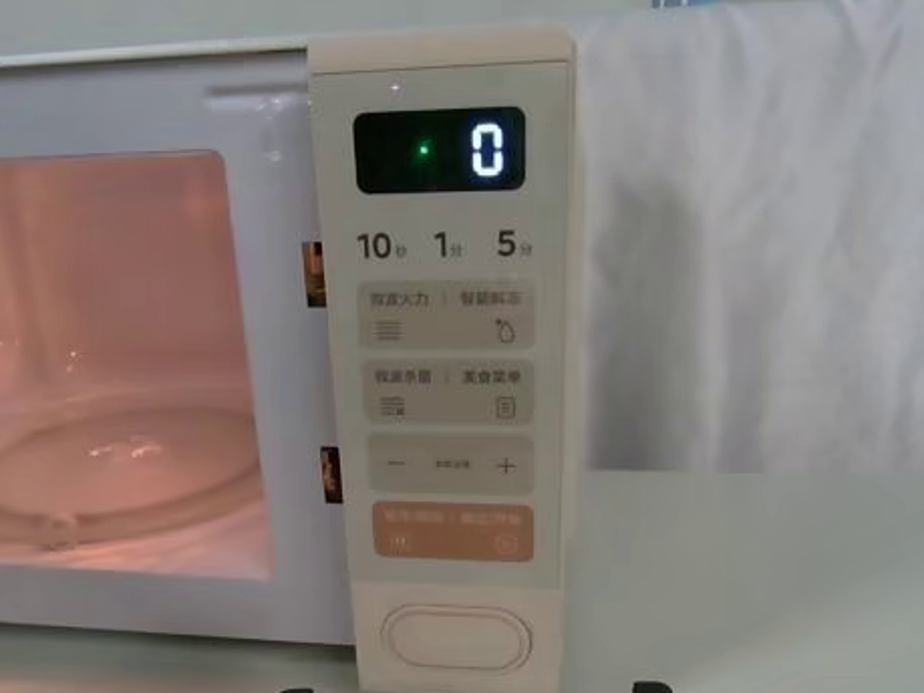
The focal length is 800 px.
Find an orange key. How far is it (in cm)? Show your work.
Position in the image: (455, 532)
Edge pixels: (372, 529), (531, 534)
Size in pixels = √((531 - 372)² + (534 - 529)²) = 159 px
Physical size ≈ 5.9 cm
Depth = focal length · physical size / size in pixels = 800 · 5.9 / 159 = 29.7 cm
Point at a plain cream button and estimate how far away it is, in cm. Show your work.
Position in the image: (455, 637)
Edge pixels: (383, 633), (532, 642)
Size in pixels = √((532 - 383)² + (642 - 633)²) = 149 px
Physical size ≈ 5.8 cm
Depth = focal length · physical size / size in pixels = 800 · 5.8 / 149 = 31.1 cm
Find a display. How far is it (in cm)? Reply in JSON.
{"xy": [437, 154], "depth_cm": 24.3}
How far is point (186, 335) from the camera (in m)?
0.604
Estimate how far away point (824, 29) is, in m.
0.532
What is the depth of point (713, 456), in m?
0.646
